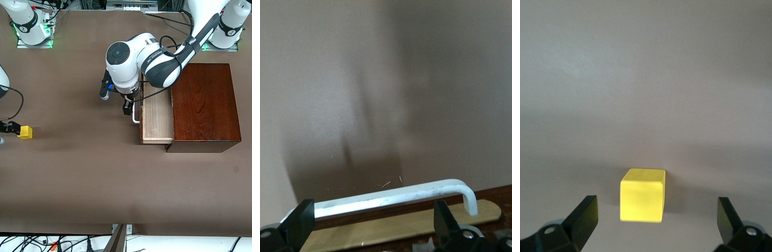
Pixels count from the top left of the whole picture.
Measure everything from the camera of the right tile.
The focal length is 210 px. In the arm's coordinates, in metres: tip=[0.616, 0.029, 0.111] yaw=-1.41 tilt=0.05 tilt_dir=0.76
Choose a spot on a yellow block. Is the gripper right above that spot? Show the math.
Yellow block: pixel (642, 195)
Where the gripper would land: (666, 165)
Offset right in the image ≈ -0.026 m
Offset up in the image ≈ -0.023 m
Image right, in the arm's axes = (cos(yaw), sin(yaw)) = (cos(-1.41), sin(-1.41)) = (0.160, -0.987)
Image up, in the arm's axes = (-sin(yaw), cos(yaw)) = (0.987, 0.160)
Move = offset right × image right + offset up × image up = -0.026 × (0.160, -0.987) + (-0.023) × (0.987, 0.160) = (-0.027, 0.022) m
Goal = tip + move = (0.616, 0.029) + (-0.027, 0.022) = (0.589, 0.051) m
Length of the move = √((-0.027)² + 0.022²) = 0.035 m
Lined up (within 0.02 m)? 0.035 ≥ 0.02, so no
